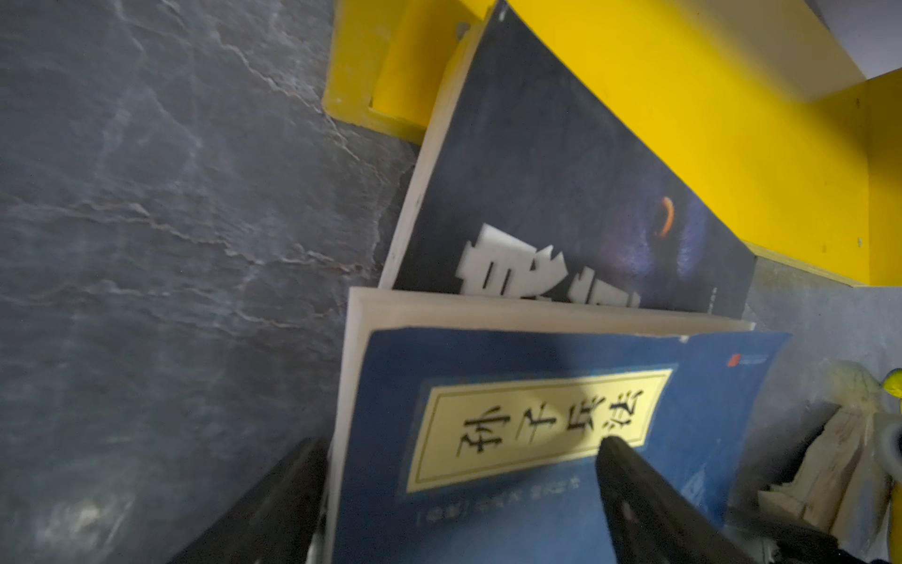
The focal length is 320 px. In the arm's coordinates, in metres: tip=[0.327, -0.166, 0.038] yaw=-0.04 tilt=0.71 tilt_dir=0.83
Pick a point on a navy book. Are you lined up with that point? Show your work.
Navy book: pixel (452, 465)
Going straight down, the gripper lands at: (453, 460)
Error right in the image ≈ -0.009 m
Error up in the image ≈ 0.008 m
Image right, in the arm's axes = (cos(yaw), sin(yaw)) = (cos(-0.04), sin(-0.04)) = (0.999, -0.040)
Image up, in the arm's axes = (-sin(yaw), cos(yaw)) = (0.040, 0.999)
Move = error right · image right + error up · image up = -0.009 · (0.999, -0.040) + 0.008 · (0.040, 0.999) = (-0.009, 0.008) m
Target = tip + move = (0.327, -0.166) + (-0.009, 0.008) = (0.318, -0.158) m
Length of the move = √((-0.009)² + 0.008²) = 0.012 m
Lined up (within 0.02 m)? 0.012 < 0.02, so yes
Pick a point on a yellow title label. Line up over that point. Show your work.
Yellow title label: pixel (496, 427)
Going straight down, the gripper lands at: (453, 460)
Error right in the image ≈ 0.000 m
Error up in the image ≈ 0.015 m
Image right, in the arm's axes = (cos(yaw), sin(yaw)) = (cos(-0.04), sin(-0.04)) = (0.999, -0.040)
Image up, in the arm's axes = (-sin(yaw), cos(yaw)) = (0.040, 0.999)
Move = error right · image right + error up · image up = 0.000 · (0.999, -0.040) + 0.015 · (0.040, 0.999) = (0.001, 0.015) m
Target = tip + move = (0.327, -0.166) + (0.001, 0.015) = (0.328, -0.151) m
Length of the move = √(0.001² + 0.015²) = 0.015 m
Lined up before the move (within 0.02 m)? 0.015 < 0.02, so yes
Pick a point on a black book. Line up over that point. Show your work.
Black book: pixel (546, 210)
Going straight down, the gripper lands at: (453, 460)
Error right in the image ≈ 0.030 m
Error up in the image ≈ 0.071 m
Image right, in the arm's axes = (cos(yaw), sin(yaw)) = (cos(-0.04), sin(-0.04)) = (0.999, -0.040)
Image up, in the arm's axes = (-sin(yaw), cos(yaw)) = (0.040, 0.999)
Move = error right · image right + error up · image up = 0.030 · (0.999, -0.040) + 0.071 · (0.040, 0.999) = (0.033, 0.070) m
Target = tip + move = (0.327, -0.166) + (0.033, 0.070) = (0.360, -0.096) m
Length of the move = √(0.033² + 0.070²) = 0.077 m
Lined up before the move (within 0.02 m)? 0.077 ≥ 0.02, so no
